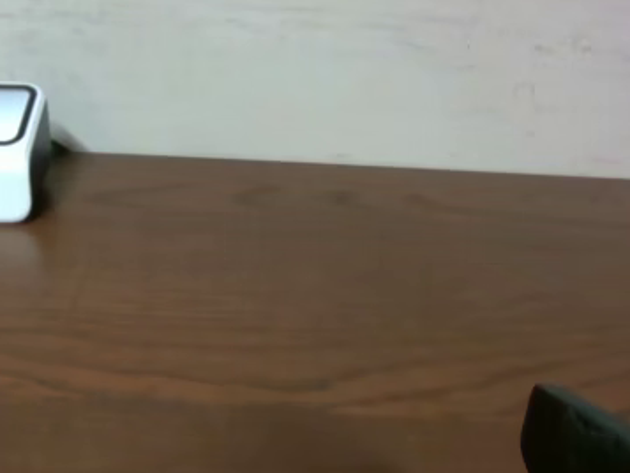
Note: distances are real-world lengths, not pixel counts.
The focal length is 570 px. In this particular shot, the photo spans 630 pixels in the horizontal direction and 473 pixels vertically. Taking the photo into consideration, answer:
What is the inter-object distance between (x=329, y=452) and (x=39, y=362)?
174mm

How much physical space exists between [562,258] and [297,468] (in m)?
0.31

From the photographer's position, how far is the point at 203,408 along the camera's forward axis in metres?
0.31

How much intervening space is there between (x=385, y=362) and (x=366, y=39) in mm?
317

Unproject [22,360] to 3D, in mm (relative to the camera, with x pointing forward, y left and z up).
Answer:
(317, 174, -74)

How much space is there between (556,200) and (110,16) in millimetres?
461

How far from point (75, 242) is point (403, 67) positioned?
343 mm

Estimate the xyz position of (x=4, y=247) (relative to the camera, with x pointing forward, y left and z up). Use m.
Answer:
(0.411, 0.240, -0.009)

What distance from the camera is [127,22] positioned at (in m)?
0.51

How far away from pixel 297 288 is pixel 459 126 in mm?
280

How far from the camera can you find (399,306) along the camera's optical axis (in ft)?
1.36

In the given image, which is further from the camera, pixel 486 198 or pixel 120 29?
pixel 486 198

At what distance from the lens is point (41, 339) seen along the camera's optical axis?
1.095 feet

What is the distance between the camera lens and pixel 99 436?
0.924 feet

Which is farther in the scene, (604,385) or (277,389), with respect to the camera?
(604,385)

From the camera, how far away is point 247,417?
0.31 metres

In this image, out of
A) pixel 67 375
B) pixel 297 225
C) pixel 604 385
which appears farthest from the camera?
pixel 297 225

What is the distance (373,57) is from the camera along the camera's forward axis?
55.4 centimetres

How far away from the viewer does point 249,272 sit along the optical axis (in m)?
0.43

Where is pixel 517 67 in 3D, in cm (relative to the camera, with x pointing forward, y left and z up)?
(57.5, -18.6, 15.8)

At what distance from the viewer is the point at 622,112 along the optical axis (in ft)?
2.00

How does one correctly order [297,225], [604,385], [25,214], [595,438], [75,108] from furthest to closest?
[75,108] → [297,225] → [25,214] → [604,385] → [595,438]

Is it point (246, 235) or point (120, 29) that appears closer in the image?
point (246, 235)
